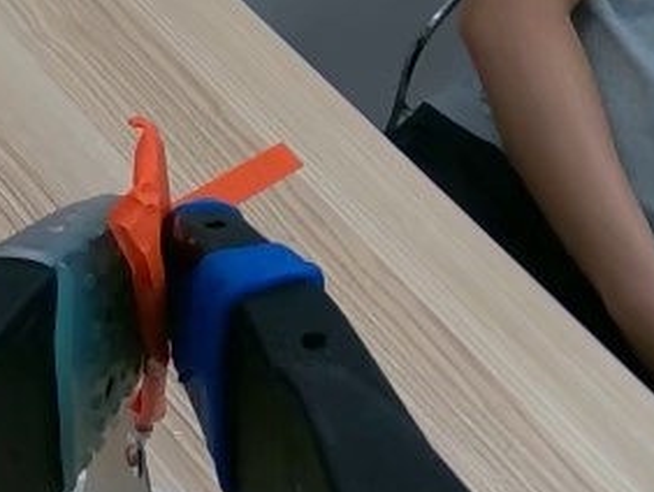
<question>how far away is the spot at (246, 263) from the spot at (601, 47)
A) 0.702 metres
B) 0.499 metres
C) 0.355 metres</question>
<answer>A)</answer>
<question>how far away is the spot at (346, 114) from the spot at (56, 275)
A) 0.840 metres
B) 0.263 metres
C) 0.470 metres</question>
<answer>C)</answer>
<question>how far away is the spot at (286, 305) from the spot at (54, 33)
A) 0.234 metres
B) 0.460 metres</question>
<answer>B)</answer>
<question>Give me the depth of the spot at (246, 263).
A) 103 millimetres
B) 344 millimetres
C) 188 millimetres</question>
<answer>A)</answer>
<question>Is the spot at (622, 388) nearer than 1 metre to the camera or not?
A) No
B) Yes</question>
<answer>B)</answer>
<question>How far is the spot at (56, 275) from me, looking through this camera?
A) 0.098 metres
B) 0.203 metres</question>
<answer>A)</answer>
